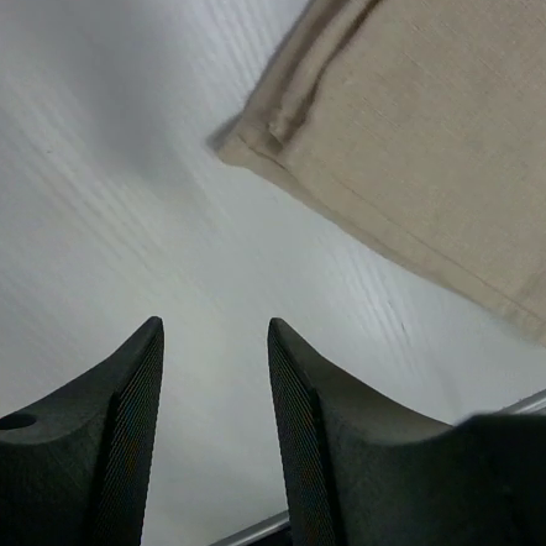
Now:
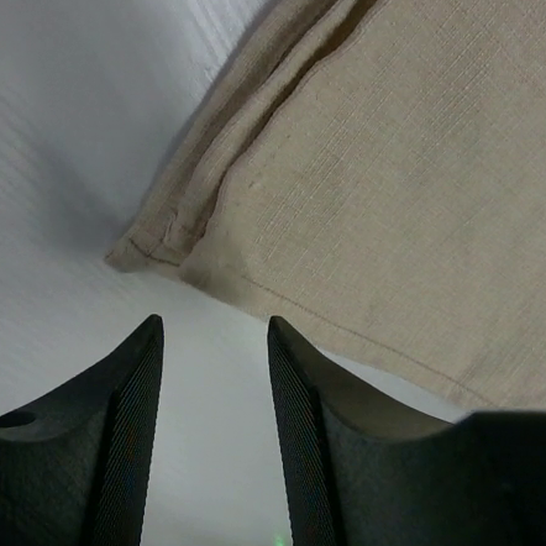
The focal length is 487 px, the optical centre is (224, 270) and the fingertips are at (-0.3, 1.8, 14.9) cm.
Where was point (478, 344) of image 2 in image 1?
[534, 263]
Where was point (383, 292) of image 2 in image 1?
[448, 201]
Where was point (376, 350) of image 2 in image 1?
[438, 261]
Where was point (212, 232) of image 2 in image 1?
[308, 126]
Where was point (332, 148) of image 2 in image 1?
[411, 54]
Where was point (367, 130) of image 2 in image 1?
[442, 37]
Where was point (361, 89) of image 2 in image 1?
out of view
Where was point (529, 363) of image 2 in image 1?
out of view
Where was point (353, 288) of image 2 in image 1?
[422, 194]
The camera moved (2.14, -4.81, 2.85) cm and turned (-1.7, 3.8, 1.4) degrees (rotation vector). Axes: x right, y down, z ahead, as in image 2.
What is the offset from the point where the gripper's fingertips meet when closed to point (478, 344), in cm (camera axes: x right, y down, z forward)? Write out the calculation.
Same point in image 1: (534, 263)
Lens distortion: small
With the camera's turn undone = (534, 263) rotated by (1.7, -3.8, -1.4) degrees = (490, 242)
Disparity in y = 242 − 344 = -102 px
Pixels from centre = 242 − 270 = -28 px
Depth = (focal length × move down − pixels from centre × move ahead) / disparity = (487 × (-4.81) − (-28) × 2.85) / (-102) = (-2342.47 − (-79.8)) / (-102) = -2262.67 / (-102) = 22.2 cm
Right of the camera = (x − centre x) × depth / focal length = (478 − 224) × 22.2 / 487 = 11.6 cm
Down from the camera = (y − centre y) × depth / focal length = (344 − 270) × 22.2 / 487 = 3.4 cm
From the fingertips = (right, down, depth) − fingertips = (11.6, 3.4, 22.2) − (-0.3, 1.8, 14.9) = (11.9, 1.6, 7.3) cm
Would the fingertips close on that exact spot? no
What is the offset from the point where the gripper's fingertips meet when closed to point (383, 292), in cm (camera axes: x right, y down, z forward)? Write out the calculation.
Same point in image 1: (448, 201)
Lens distortion: small
With the camera's turn undone = (448, 201) rotated by (1.7, -3.8, -1.4) degrees = (409, 183)
Disparity in y = 183 − 292 = -109 px
Pixels from centre = 183 − 270 = -87 px
Depth = (focal length × move down − pixels from centre × move ahead) / disparity = (487 × (-4.81) − (-87) × 2.85) / (-109) = (-2342.47 − (-247.95)) / (-109) = -2094.52 / (-109) = 19.2 cm
Right of the camera = (x − centre x) × depth / focal length = (383 − 224) × 19.2 / 487 = 6.3 cm
Down from the camera = (y − centre y) × depth / focal length = (292 − 270) × 19.2 / 487 = 0.9 cm
From the fingertips = (right, down, depth) − fingertips = (6.3, 0.9, 19.2) − (-0.3, 1.8, 14.9) = (6.6, -0.9, 4.3) cm
Would the fingertips close on that exact spot? no
